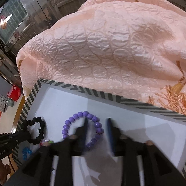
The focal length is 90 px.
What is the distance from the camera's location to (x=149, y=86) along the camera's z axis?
0.453 ft

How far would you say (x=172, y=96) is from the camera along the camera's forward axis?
0.358ft

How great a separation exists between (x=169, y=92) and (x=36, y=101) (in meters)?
0.284

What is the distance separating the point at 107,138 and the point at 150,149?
7.1 centimetres

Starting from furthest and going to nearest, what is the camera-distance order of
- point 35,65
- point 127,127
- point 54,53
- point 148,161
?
point 35,65
point 54,53
point 127,127
point 148,161

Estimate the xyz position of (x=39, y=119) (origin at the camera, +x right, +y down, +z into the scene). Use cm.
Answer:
(-11.2, 5.3, 15.2)

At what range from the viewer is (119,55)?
0.105 metres

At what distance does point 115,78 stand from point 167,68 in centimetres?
9.9

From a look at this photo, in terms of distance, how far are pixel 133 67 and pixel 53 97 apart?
0.169m

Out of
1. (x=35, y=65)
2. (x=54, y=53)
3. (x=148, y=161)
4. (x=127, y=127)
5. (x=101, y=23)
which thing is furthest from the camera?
(x=35, y=65)

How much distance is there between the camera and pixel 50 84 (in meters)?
0.172

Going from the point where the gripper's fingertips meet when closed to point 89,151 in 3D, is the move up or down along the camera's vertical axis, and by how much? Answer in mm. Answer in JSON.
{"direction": "down", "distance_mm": 46}

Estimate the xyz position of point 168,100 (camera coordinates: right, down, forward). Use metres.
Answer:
(0.133, 0.012, 0.110)

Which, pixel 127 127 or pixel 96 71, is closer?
pixel 127 127

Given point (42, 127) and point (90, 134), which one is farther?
point (42, 127)

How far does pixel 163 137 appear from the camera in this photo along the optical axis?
87 millimetres

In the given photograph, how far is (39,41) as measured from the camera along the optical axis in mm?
127

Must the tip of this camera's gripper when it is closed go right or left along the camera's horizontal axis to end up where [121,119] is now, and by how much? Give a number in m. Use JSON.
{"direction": "right", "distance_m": 0.037}

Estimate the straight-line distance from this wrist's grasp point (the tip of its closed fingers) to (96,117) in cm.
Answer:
0.7

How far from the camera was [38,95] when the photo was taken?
0.180 m

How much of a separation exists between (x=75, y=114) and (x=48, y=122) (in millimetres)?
66

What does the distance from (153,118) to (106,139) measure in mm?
78

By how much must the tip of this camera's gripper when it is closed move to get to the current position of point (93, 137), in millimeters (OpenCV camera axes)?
(-6, 24, -8)

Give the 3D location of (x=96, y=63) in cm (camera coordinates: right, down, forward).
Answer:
(0.5, -5.0, 14.0)

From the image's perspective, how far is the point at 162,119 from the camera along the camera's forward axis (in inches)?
3.88

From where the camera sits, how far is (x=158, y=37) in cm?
8.7

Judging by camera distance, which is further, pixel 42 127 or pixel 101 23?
pixel 42 127
